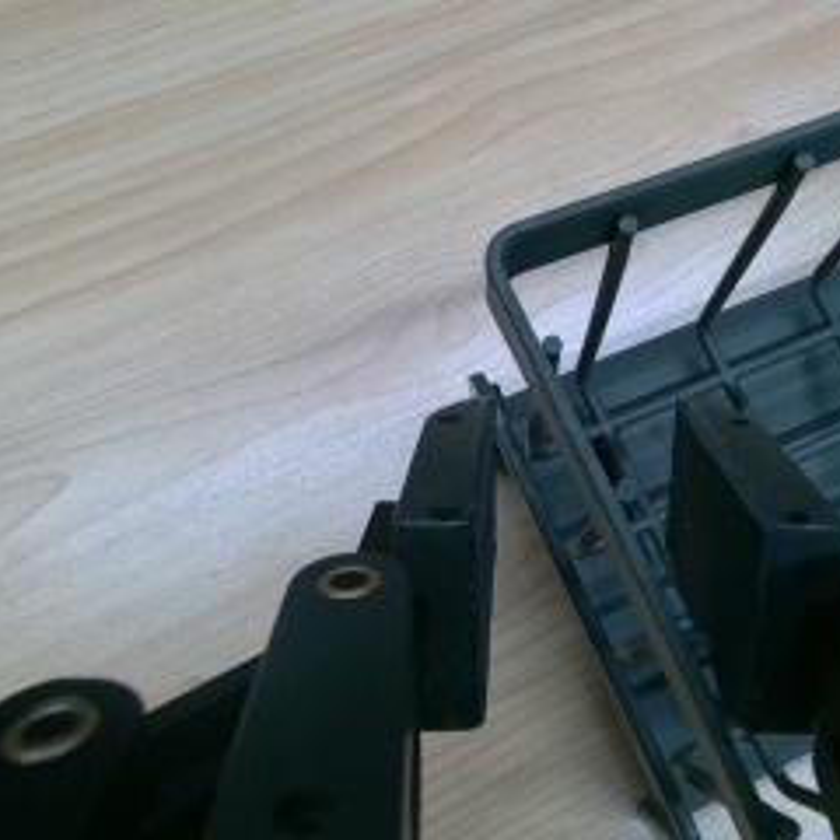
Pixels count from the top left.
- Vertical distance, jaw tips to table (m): 0.08
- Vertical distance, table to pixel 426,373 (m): 0.00
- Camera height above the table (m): 0.19
